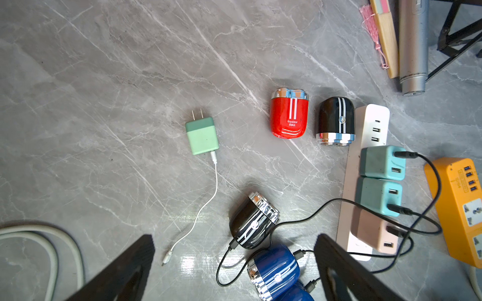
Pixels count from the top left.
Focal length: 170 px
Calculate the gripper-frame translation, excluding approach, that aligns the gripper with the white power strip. 8.4 inches right, 0.5 inches up
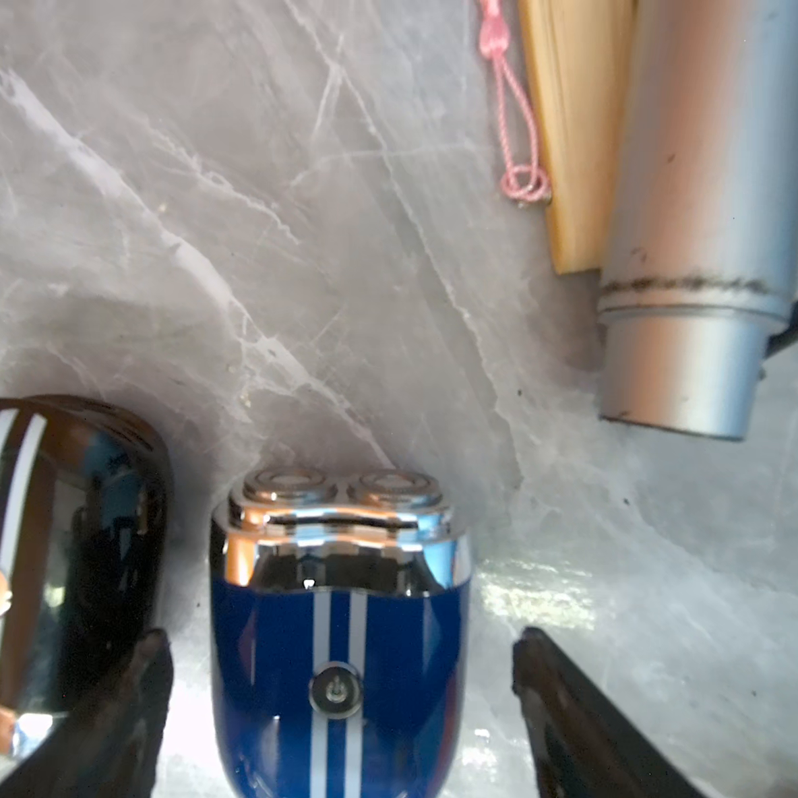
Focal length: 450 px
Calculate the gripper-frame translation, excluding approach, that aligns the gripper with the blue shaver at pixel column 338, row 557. 0.1 inches left, 0.9 inches up
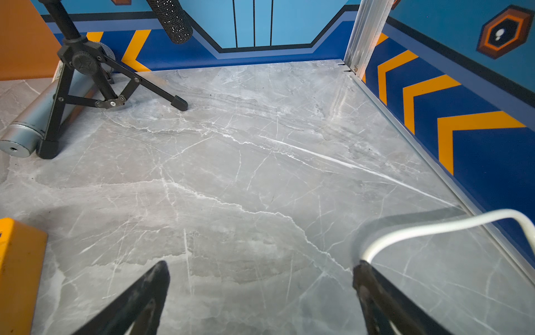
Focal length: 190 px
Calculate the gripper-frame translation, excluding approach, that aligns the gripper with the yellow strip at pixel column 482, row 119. 10.9 inches right, 1.1 inches up
